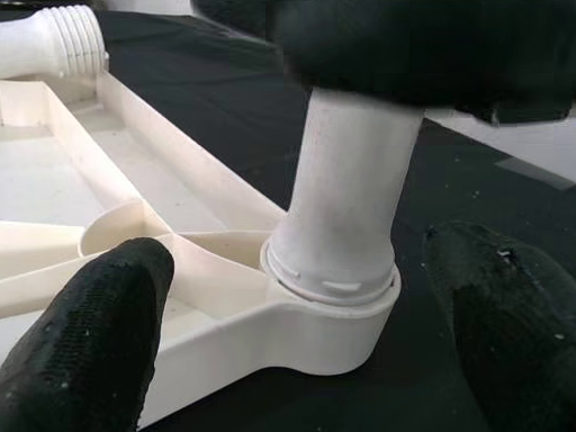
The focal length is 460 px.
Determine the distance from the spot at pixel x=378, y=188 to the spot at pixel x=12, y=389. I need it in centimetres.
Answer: Approx. 11.6 centimetres.
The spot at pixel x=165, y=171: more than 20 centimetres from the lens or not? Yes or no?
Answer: Yes.
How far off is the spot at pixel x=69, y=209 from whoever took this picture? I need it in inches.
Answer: Approx. 9.5 inches.
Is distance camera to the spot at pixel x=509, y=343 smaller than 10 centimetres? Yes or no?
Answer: Yes.
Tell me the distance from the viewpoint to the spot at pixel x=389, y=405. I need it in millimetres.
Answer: Approx. 174 millimetres.
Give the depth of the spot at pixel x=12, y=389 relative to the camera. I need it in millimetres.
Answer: Approx. 57 millimetres.
